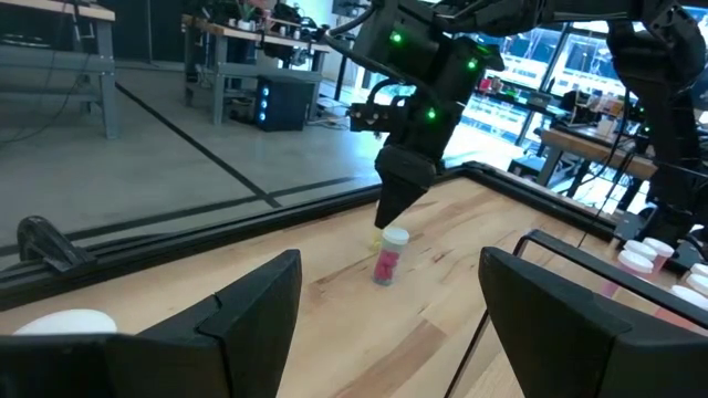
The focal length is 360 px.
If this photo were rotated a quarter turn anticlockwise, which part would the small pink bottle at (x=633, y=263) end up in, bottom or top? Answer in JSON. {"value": "top"}
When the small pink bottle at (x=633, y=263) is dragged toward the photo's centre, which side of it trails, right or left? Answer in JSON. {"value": "right"}
